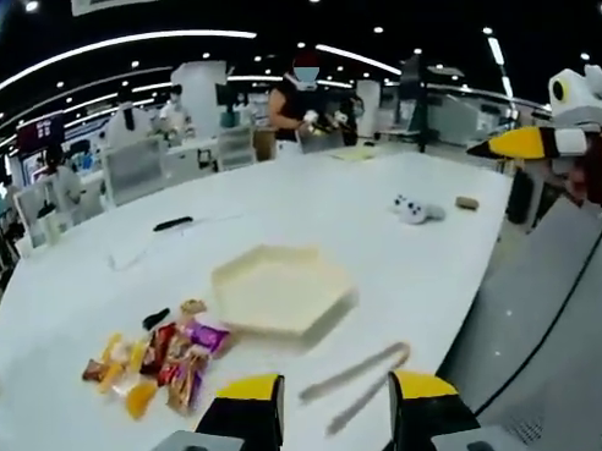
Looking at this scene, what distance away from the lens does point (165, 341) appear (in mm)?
289

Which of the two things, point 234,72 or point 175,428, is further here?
point 234,72

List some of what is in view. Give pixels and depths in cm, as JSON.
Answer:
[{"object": "pale hexagonal container", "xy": [282, 290], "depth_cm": 38.7}]

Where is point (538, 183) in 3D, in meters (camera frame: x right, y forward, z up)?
(2.552, 1.924, 0.557)

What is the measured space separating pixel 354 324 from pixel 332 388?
0.103m

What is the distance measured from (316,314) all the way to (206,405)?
175 mm

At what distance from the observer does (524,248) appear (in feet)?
0.957

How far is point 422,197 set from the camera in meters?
0.786

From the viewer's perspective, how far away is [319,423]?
0.647 ft

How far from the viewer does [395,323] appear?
315 millimetres

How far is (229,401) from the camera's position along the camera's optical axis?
0.076m

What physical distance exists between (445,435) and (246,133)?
3.413 metres

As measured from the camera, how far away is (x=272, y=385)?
0.293 feet

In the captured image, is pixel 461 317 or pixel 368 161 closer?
pixel 461 317

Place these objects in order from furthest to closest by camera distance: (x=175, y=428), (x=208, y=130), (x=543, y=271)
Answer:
1. (x=208, y=130)
2. (x=543, y=271)
3. (x=175, y=428)

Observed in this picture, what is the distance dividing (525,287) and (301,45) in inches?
219.09

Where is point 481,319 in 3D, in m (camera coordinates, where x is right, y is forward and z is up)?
(0.260, 0.292, -0.132)

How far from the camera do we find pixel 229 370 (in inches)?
10.29
